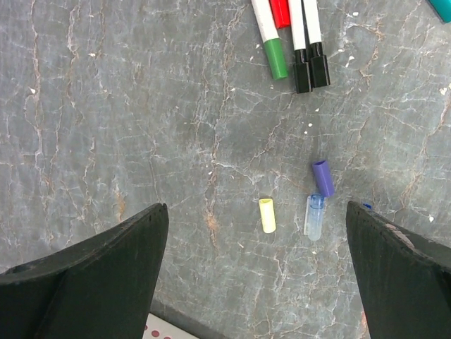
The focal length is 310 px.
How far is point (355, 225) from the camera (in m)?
0.13
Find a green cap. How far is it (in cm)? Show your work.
Position in the image: (273, 46)
Edge pixels: (271, 40), (280, 78)
Size in pixels = √((280 − 271)² + (78 − 40)²) = 39 px
Physical size ≈ 3.0 cm
Depth = focal length × physical size / size in pixels = 310 × 3.0 / 39 = 23.8 cm
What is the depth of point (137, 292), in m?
0.11
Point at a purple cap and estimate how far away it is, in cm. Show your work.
Position in the image: (320, 166)
Edge pixels: (319, 161), (328, 196)
Size in pixels = √((328 − 319)² + (196 − 161)²) = 36 px
Physical size ≈ 3.2 cm
Depth = focal length × physical size / size in pixels = 310 × 3.2 / 36 = 27.6 cm
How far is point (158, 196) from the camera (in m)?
0.31
